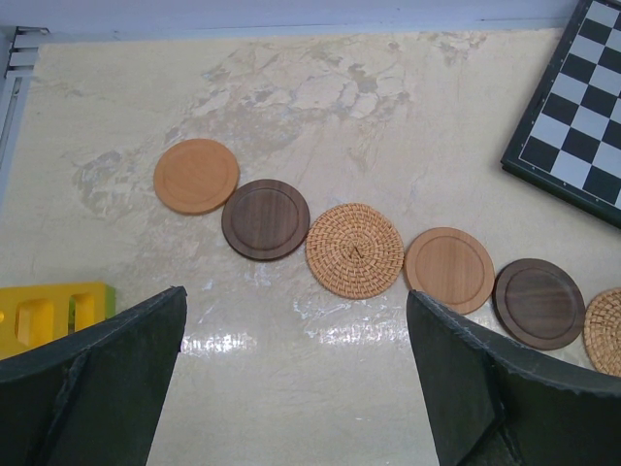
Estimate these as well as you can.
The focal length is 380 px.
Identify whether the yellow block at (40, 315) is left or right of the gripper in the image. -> left
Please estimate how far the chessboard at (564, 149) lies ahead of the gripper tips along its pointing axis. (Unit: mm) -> about 261 millimetres
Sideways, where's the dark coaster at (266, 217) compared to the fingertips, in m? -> 0.042 metres to the left
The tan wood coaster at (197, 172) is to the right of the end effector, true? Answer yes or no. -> no
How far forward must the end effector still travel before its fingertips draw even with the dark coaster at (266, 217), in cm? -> about 19.1 centimetres
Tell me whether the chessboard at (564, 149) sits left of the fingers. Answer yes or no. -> no
